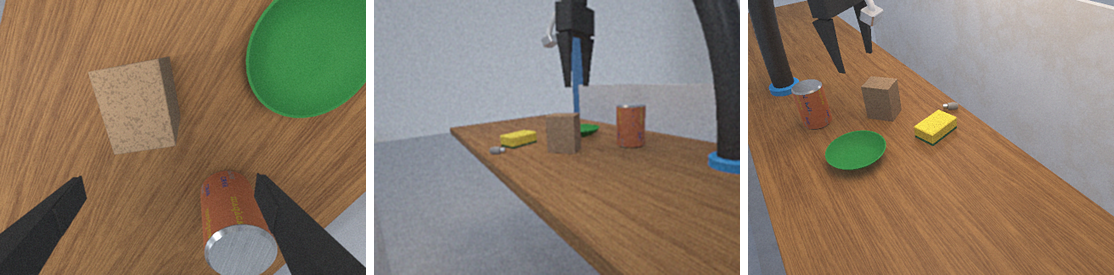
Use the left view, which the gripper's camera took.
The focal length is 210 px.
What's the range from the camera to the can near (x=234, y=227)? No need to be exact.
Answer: 21cm
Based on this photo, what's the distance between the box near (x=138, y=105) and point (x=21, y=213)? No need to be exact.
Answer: 32cm
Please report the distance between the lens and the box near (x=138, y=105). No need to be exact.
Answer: 18cm
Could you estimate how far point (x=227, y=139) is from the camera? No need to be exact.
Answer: 29cm
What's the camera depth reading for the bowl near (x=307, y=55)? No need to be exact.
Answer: 24cm
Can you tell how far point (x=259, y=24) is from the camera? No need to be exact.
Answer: 21cm
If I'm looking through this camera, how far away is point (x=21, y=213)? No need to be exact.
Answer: 35cm
